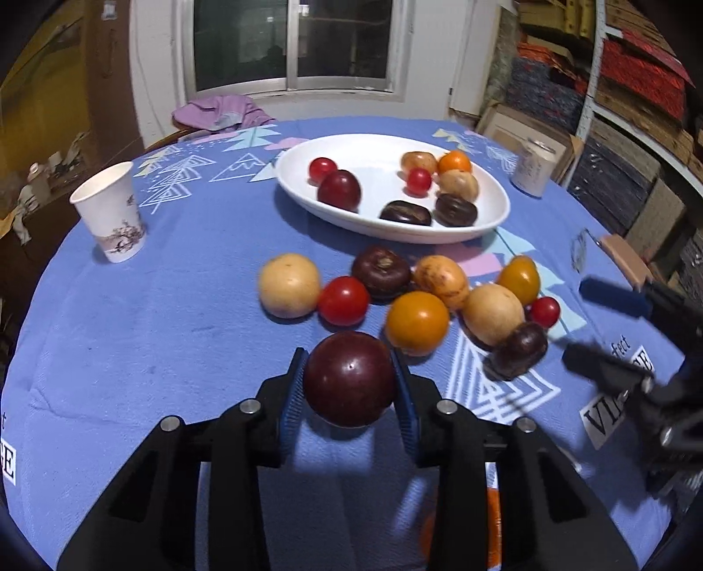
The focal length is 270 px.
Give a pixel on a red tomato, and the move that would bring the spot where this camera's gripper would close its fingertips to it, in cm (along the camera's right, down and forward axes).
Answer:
(344, 300), offset (-0.1, -2.9, 2.4)

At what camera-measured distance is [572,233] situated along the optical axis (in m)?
0.285

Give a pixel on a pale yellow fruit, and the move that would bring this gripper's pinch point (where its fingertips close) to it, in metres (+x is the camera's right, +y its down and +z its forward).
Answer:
(288, 284), offset (-0.034, -0.038, 0.026)

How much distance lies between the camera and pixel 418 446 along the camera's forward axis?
0.215 ft

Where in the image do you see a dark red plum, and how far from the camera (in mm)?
(350, 378), 92 mm

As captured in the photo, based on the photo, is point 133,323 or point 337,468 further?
point 133,323

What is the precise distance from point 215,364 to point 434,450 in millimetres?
131

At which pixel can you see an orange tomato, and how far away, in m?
(416,323), 0.138 m

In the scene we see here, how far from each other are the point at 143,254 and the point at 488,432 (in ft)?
0.948

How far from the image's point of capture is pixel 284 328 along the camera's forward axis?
0.166 m

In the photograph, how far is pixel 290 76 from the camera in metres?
1.032

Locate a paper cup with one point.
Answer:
(110, 212)

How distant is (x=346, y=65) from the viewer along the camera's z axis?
1066 millimetres

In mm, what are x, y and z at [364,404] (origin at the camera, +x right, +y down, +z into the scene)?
(6, 42, 92)

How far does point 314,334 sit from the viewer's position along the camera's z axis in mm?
165

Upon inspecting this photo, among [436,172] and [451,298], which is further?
[436,172]

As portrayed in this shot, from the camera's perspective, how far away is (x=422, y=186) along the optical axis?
26.4 centimetres

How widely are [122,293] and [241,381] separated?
0.144 meters

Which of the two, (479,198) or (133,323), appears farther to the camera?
(479,198)

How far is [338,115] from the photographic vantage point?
1.175 m

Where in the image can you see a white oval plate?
[373, 220]

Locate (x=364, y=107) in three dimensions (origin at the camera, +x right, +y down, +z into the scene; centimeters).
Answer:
(8.9, -94.5, 117.0)

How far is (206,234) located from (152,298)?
0.083 meters
